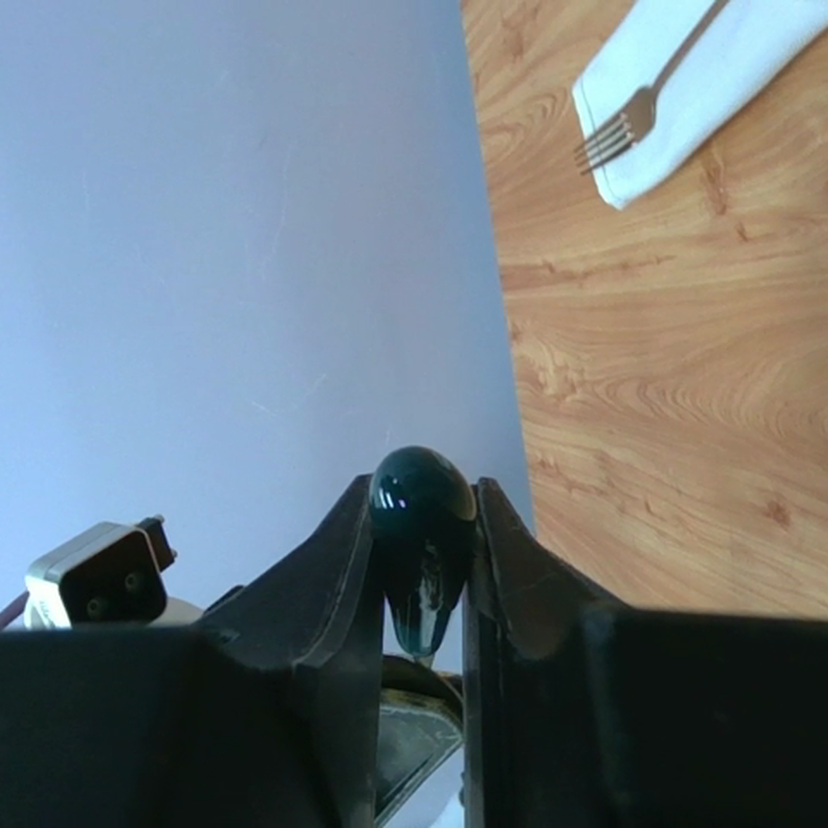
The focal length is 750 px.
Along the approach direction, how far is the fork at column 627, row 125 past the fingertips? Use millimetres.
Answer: 299 millimetres
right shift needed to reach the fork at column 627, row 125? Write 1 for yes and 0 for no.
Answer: 1
